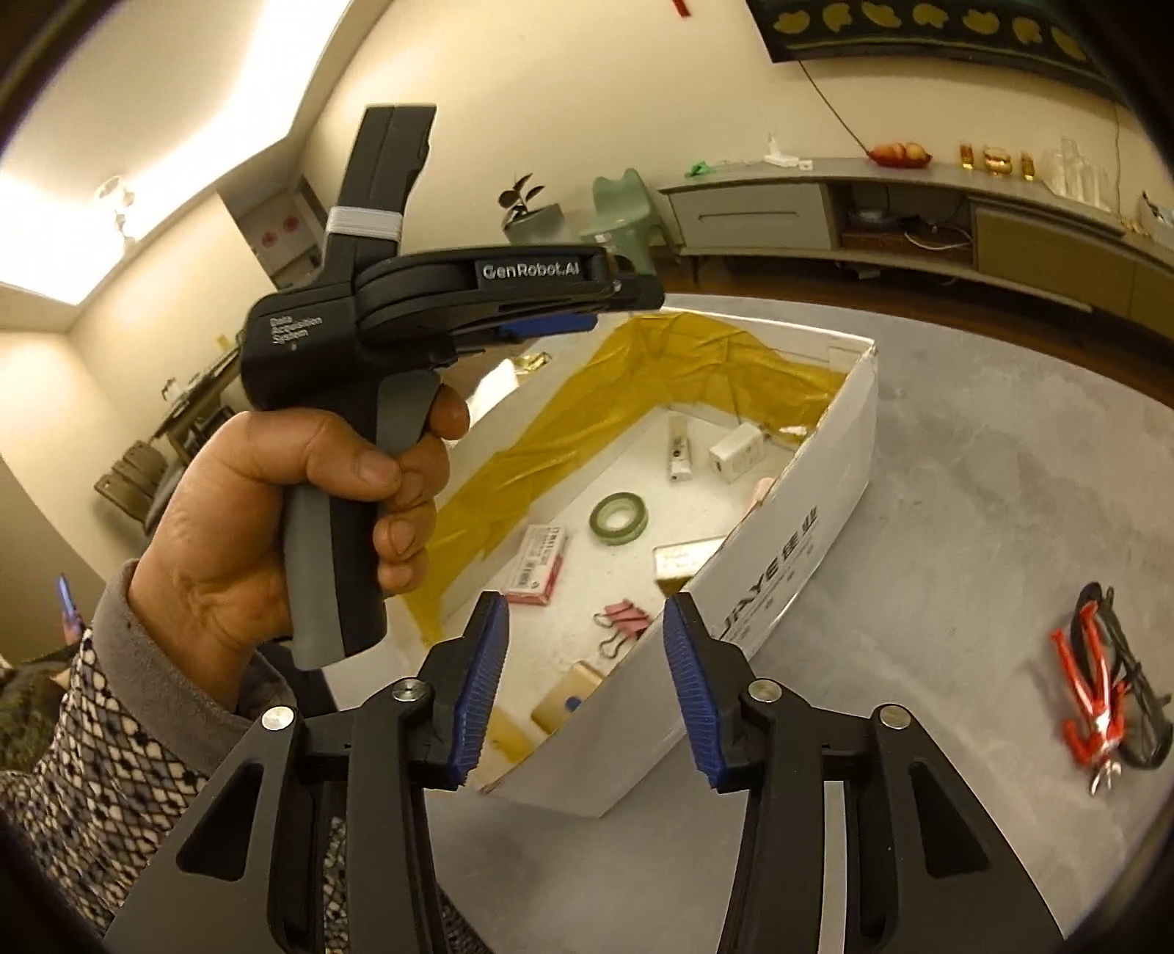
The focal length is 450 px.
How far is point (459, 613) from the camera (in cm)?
36.5
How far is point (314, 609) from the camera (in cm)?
13.9
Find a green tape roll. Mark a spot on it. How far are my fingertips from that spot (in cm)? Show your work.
Where the fingertips would meet: at (585, 610), depth: about 12.9 cm
Green tape roll: at (621, 517), depth: about 37.2 cm
Ahead = object depth - fingertip depth = 37.2 - 12.9 = 24.3 cm
Right of the fingertips: about 3.2 cm
Down from the fingertips: about -1.0 cm
Total distance = sqrt(ahead^2 + right^2 + down^2) = sqrt(24.3^2 + 3.2^2 + (-1.0)^2) = 24.5 cm
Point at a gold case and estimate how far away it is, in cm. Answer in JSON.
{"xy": [569, 694], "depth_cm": 23.0}
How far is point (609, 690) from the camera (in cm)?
15.2
